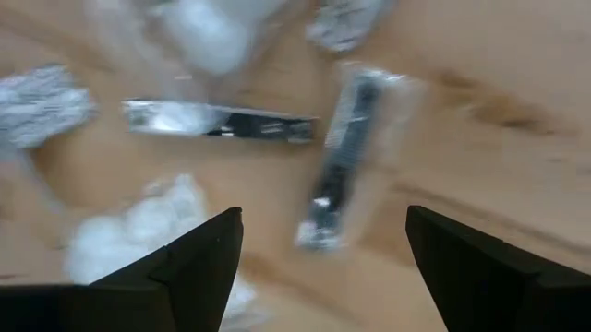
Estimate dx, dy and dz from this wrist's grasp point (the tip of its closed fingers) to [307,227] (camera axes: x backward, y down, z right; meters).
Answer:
(-0.039, 0.012, -0.007)

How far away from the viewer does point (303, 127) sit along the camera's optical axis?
0.126 m

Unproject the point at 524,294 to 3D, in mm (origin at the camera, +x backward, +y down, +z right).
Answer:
(-58, 25, 44)

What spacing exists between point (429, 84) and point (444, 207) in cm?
5.6

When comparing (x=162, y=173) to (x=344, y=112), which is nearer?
(x=344, y=112)

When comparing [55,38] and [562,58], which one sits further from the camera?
[55,38]

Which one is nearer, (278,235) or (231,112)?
(231,112)

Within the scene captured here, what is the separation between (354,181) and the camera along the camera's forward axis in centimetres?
13.6

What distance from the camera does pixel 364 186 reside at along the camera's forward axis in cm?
13.6

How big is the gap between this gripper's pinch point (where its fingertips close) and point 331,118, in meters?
0.043

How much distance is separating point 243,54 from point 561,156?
0.133m

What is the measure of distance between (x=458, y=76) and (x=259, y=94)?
8.0cm

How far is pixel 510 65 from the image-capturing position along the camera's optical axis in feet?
0.364

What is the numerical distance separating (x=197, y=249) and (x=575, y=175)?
147 mm

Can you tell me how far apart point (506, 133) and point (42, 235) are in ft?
0.840

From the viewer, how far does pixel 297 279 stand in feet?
0.528

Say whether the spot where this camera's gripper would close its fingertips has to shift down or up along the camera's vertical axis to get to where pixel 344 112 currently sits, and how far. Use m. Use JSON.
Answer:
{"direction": "up", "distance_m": 0.041}

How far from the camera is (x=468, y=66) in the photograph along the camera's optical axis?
0.113 meters

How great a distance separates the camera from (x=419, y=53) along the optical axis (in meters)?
0.114

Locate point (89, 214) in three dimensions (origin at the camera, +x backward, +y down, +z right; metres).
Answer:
(-0.169, 0.028, -0.121)

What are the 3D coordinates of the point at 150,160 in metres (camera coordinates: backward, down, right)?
(-0.150, -0.003, -0.075)

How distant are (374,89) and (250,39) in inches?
2.03

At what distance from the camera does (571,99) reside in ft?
0.366

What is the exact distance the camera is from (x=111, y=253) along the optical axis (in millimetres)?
170

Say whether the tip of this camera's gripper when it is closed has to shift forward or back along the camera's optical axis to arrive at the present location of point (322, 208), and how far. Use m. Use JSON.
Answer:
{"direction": "forward", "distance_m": 0.033}
